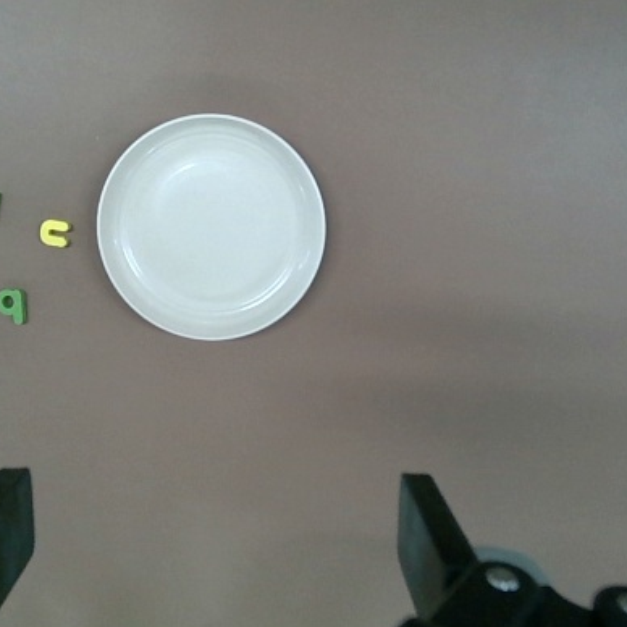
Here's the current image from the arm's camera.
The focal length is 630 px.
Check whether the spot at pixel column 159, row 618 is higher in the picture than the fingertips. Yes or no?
No.
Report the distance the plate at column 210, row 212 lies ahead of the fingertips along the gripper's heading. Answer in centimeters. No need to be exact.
About 41 centimetres.
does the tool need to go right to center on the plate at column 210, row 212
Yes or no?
No.
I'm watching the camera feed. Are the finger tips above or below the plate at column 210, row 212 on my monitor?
Below.
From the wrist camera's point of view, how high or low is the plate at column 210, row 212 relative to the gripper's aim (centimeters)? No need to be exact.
Up 6 centimetres.
